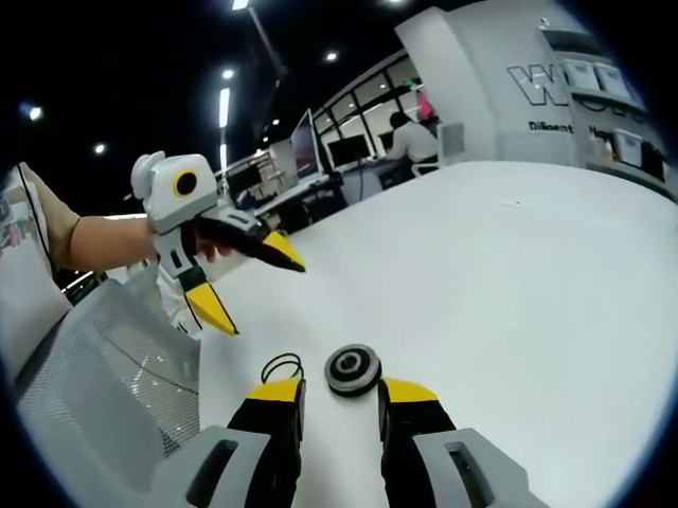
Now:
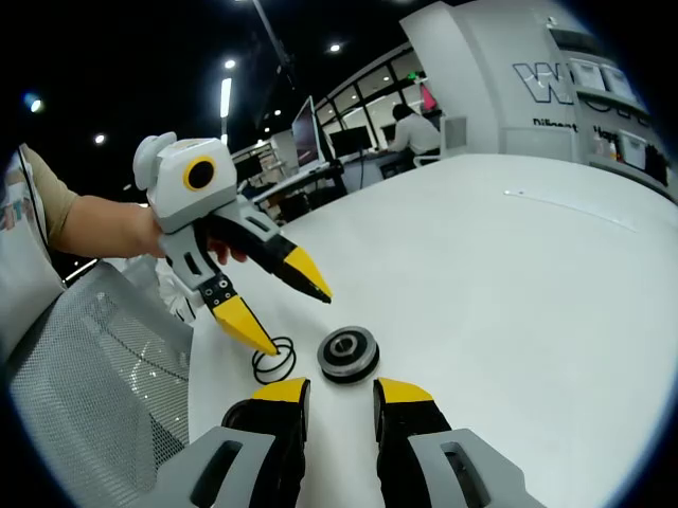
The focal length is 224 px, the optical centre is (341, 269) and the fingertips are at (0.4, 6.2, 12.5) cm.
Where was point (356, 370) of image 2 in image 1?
[360, 385]
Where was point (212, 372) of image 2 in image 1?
[223, 385]
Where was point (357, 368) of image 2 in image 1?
[361, 384]
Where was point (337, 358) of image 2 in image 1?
[343, 374]
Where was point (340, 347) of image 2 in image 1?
[345, 364]
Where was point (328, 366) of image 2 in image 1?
[335, 382]
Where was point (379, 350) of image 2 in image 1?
[381, 366]
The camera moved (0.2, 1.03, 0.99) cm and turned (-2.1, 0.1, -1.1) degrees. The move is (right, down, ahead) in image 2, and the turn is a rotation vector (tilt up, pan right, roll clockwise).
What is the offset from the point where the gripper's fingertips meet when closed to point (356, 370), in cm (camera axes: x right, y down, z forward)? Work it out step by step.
Match in image 1: (360, 385)
Lens distortion: small
Corrected for the turn = (360, 385) rotated by (2.1, -0.1, 1.1) degrees = (357, 375)
Parallax in y = 375 − 370 = 5 px, too small to triangulate
Depth by eye ≈ 13.1 cm
Right of the camera ≈ 0.9 cm
Down from the camera ≈ 6.4 cm
From the fingertips = (right, down, depth) − fingertips = (0.9, 6.4, 13.1) − (0.4, 6.2, 12.5) = (0.5, 0.2, 0.6) cm
Between the fingers? maybe
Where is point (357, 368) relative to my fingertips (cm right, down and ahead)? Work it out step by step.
Match in image 1: (361, 384)
Lens distortion: small
Corrected for the turn = (361, 384) rotated by (2.1, -0.1, 1.1) degrees = (358, 374)
Parallax in y = 374 − 368 = 6 px, too small to triangulate
Depth by eye ≈ 13.1 cm
Right of the camera ≈ 1.0 cm
Down from the camera ≈ 6.3 cm
From the fingertips = (right, down, depth) − fingertips = (1.0, 6.3, 13.1) − (0.4, 6.2, 12.5) = (0.6, 0.1, 0.6) cm
Between the fingers? maybe
